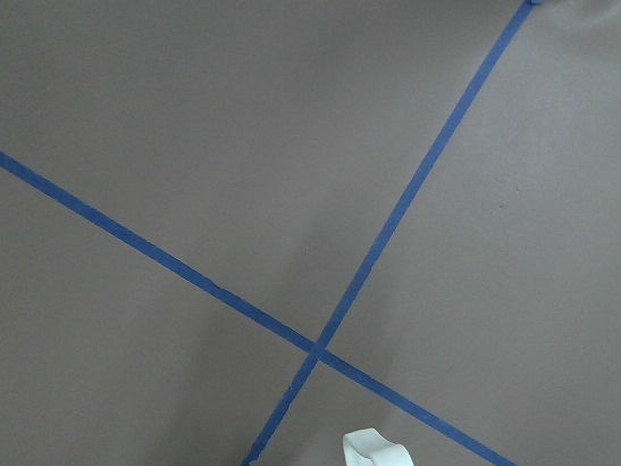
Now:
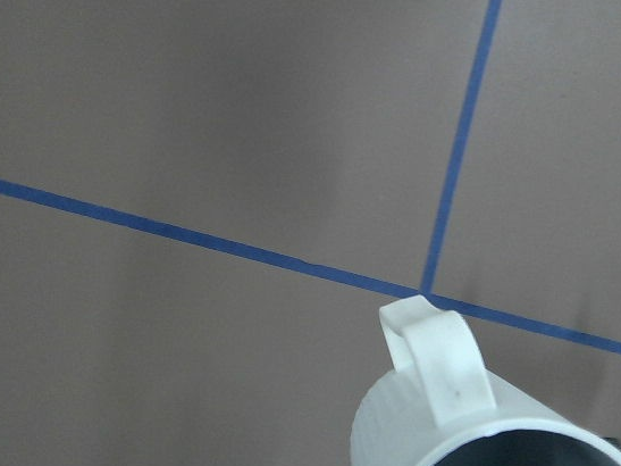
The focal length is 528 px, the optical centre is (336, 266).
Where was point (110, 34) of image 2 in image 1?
[103, 20]
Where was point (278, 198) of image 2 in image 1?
[209, 214]
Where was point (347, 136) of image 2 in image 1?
[292, 179]
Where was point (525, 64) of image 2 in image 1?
[474, 166]
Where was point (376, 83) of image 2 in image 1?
[333, 140]
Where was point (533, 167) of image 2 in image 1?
[456, 261]
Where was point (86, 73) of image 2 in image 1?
[69, 46]
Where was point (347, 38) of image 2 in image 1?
[320, 92]
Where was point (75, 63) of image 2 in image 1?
[62, 34]
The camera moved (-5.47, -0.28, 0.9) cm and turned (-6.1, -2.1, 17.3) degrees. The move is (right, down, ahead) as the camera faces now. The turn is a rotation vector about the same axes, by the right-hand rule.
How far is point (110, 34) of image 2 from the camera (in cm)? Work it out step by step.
Match in image 1: (103, 20)
Lens distortion: small
Corrected for the turn = (103, 20) rotated by (6.1, 2.1, -17.3) degrees = (42, 36)
Shift in x = 42 − 110 = -68 px
Pixels from centre = 42 − 336 = -294 px
Depth = (focal length × move right − pixels from centre × move ahead) ÷ shift = (528 × (-5.47) − (-294) × 0.9) ÷ (-68) = (-2888.16 − (-264.6)) ÷ (-68) = -2623.56 ÷ (-68) = 38.6 cm
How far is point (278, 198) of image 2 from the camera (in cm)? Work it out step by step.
Match in image 1: (209, 214)
Lens distortion: small
Corrected for the turn = (209, 214) rotated by (6.1, 2.1, -17.3) degrees = (209, 196)
Shift in x = 209 − 278 = -69 px
Pixels from centre = 209 − 336 = -127 px
Depth = (focal length × move right − pixels from centre × move ahead) ÷ shift = (528 × (-5.47) − (-127) × 0.9) ÷ (-69) = (-2888.16 − (-114.3)) ÷ (-69) = -2773.86 ÷ (-69) = 40.2 cm
